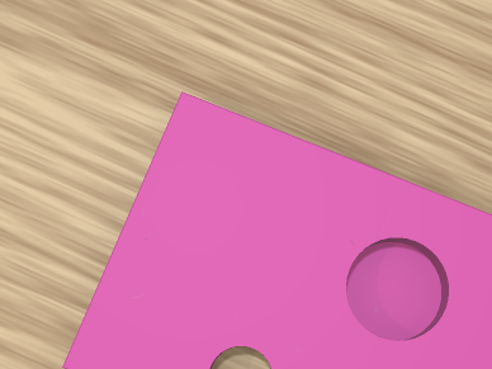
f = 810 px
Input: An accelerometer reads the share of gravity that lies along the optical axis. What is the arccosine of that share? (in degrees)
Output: 12
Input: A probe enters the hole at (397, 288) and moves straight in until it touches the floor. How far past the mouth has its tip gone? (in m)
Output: 0.010
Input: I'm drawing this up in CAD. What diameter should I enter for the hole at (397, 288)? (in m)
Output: 0.033
